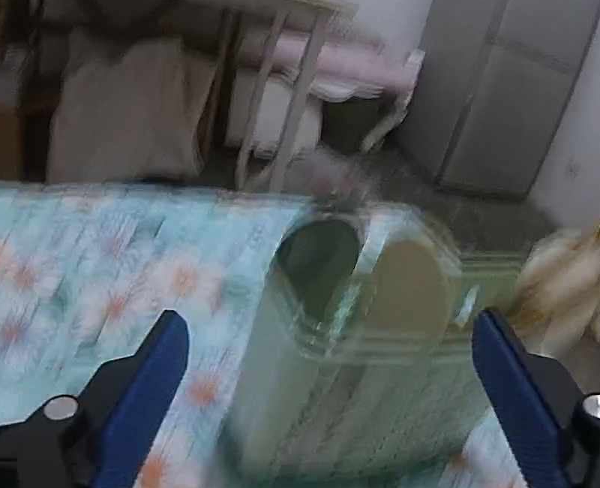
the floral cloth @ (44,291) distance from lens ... 32 cm
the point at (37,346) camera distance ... 28 cm
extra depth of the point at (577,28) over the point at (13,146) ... 68 cm
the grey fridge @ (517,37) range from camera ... 169 cm
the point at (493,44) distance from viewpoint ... 169 cm
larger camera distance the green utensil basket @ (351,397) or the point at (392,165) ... the point at (392,165)
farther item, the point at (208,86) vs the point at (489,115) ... the point at (489,115)
